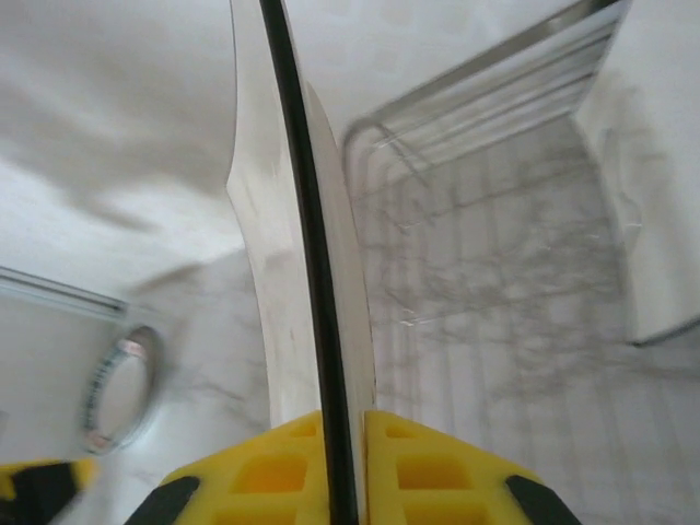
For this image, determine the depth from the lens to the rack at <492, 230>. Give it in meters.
Approx. 0.429 meters.
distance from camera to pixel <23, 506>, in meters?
Approx. 0.388 meters.
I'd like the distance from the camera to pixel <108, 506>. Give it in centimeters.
Approx. 66.6 centimeters.
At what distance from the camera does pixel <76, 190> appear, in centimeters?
Approx. 53.1 centimeters.
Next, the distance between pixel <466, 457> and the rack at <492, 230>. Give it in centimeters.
Approx. 38.6 centimeters.
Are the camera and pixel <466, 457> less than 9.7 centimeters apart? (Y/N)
Y.
